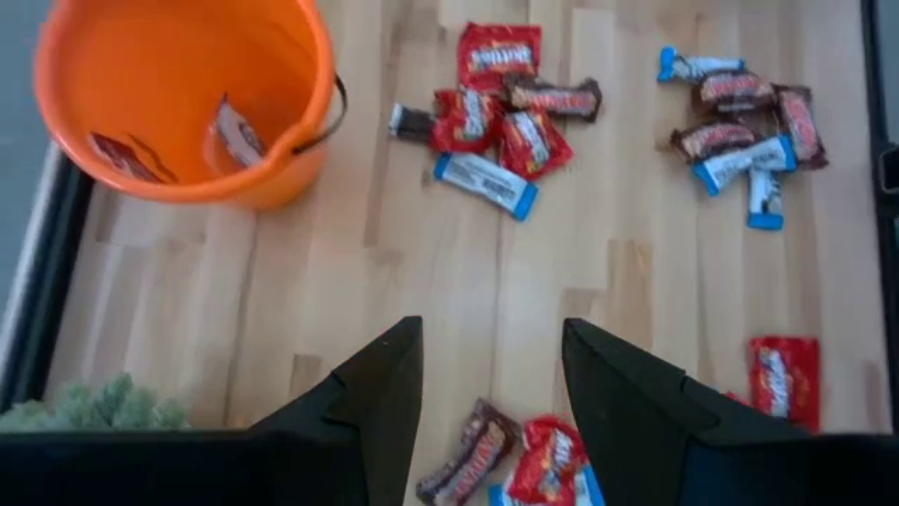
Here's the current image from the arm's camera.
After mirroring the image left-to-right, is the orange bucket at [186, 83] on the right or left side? Right.
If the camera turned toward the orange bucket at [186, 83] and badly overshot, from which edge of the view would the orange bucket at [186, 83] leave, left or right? Right.
